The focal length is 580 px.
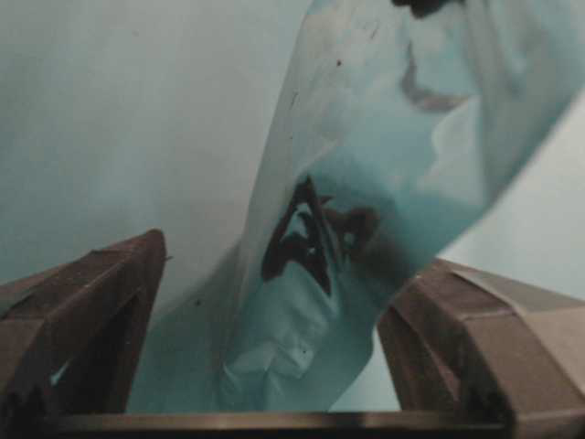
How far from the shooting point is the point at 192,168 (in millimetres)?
199

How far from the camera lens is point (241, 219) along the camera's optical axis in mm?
193

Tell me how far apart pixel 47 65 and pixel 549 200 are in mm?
203

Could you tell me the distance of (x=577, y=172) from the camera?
25.5cm

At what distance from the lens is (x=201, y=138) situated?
207mm

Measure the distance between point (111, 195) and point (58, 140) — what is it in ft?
0.091

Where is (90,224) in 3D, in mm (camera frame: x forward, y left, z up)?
(177, 58, -3)

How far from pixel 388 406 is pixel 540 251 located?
93 mm

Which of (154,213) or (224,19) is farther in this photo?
(224,19)

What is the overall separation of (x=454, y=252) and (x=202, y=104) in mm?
107

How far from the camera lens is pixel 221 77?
228mm

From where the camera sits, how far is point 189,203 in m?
0.191

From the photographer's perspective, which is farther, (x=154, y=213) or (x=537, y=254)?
(x=537, y=254)

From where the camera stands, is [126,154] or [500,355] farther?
[126,154]

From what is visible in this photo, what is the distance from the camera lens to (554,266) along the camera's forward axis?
219mm

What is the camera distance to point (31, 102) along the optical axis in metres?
0.197

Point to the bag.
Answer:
(356, 210)

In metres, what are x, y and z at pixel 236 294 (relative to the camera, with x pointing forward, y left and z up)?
(0.176, 0.014, -0.024)
